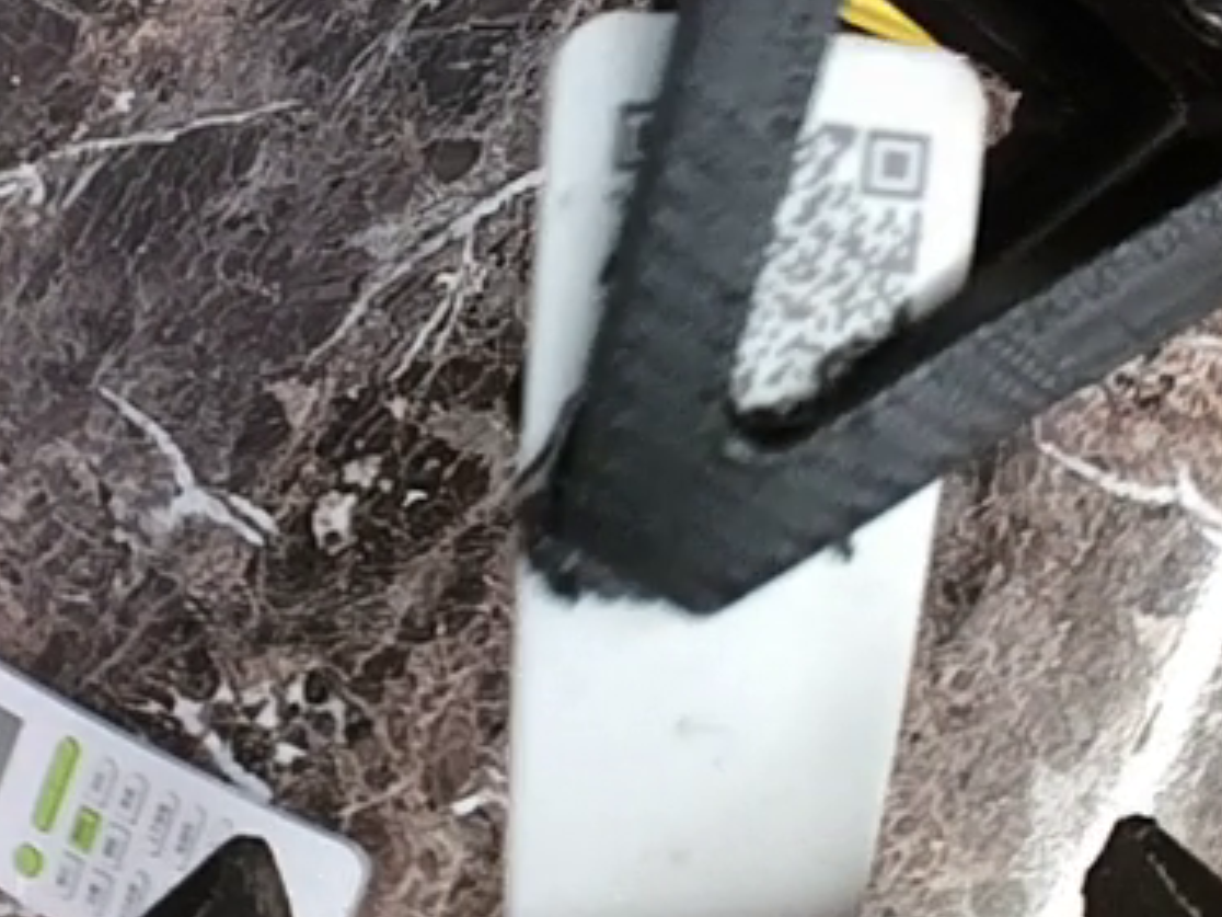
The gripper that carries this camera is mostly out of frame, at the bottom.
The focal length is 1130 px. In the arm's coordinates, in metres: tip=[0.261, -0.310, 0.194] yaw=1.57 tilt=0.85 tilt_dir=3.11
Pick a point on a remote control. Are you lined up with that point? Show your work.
Remote control: pixel (41, 797)
Going straight down, the gripper lands at: (692, 897)
Error right in the image ≈ -0.160 m
Error up in the image ≈ -0.003 m
Image right, in the arm's axes = (cos(yaw), sin(yaw)) = (cos(1.57), sin(1.57)) = (0.001, 1.000)
Image up, in the arm's axes = (-sin(yaw), cos(yaw)) = (-1.000, 0.001)
Move = error right · image right + error up · image up = -0.160 · (0.001, 1.000) + (-0.003) · (-1.000, 0.001) = (0.003, -0.160) m
Goal = tip + move = (0.261, -0.310) + (0.003, -0.160) = (0.264, -0.470) m
Length of the move = √(0.003² + (-0.160)²) = 0.160 m
Lined up (within 0.02 m)? 0.160 ≥ 0.02, so no
